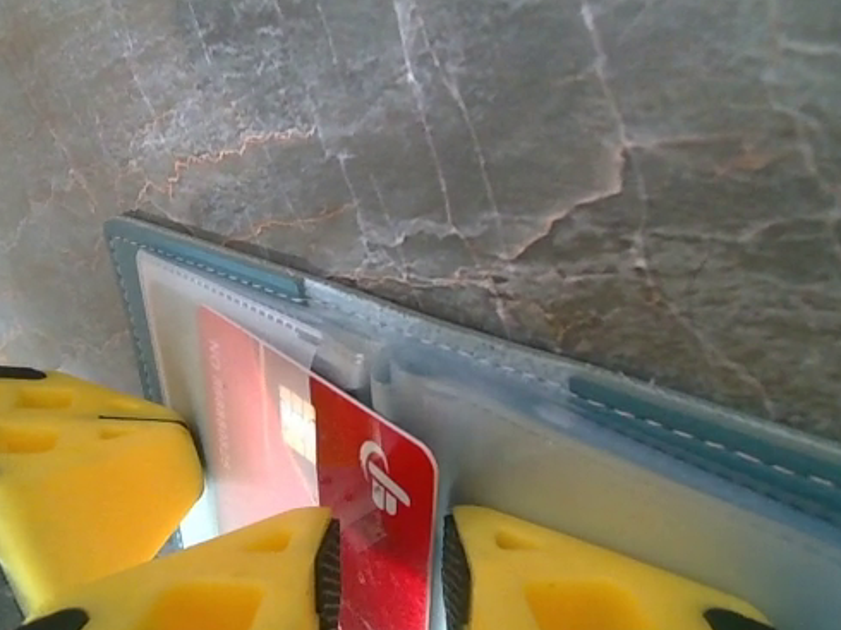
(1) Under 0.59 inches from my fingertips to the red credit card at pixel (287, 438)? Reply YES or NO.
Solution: NO
